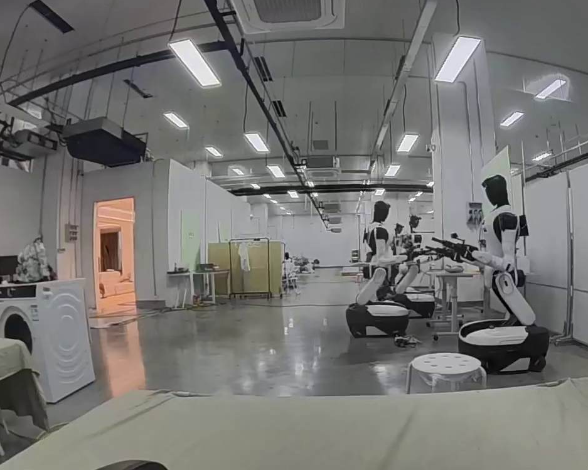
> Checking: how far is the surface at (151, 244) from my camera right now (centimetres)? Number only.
709.1
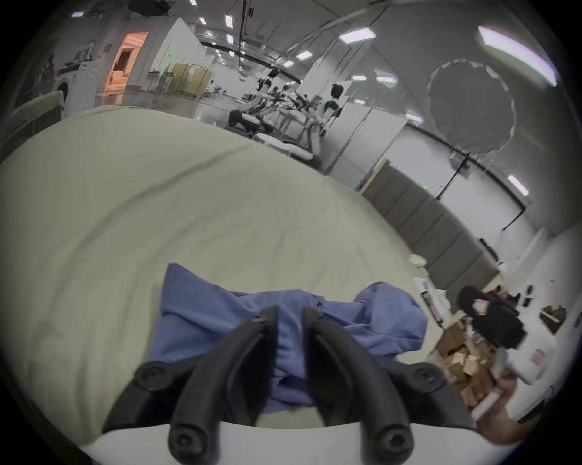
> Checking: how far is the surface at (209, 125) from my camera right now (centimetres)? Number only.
74.5
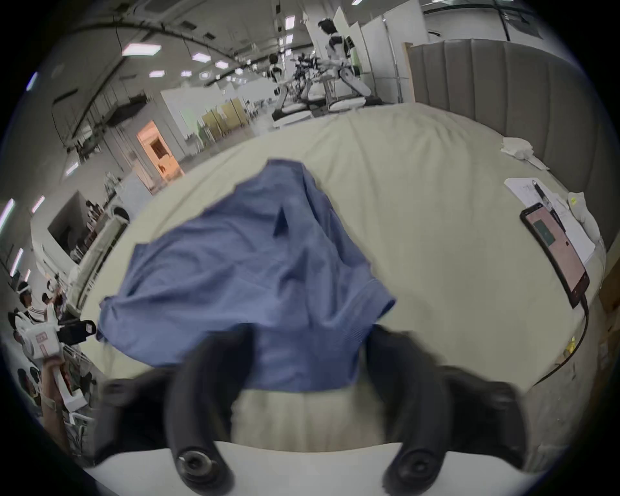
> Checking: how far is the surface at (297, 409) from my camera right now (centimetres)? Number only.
11.6
